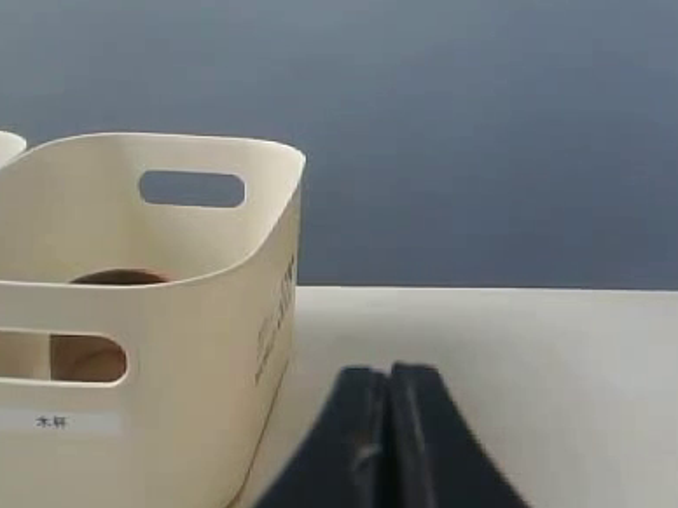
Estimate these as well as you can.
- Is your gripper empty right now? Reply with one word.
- Yes
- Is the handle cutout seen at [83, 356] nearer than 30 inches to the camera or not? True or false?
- True
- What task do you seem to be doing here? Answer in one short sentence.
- I seem to be sorting items into labelled bins or taking them out.
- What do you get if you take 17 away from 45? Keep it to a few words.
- 28
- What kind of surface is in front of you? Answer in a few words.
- A plain, pale tabletop
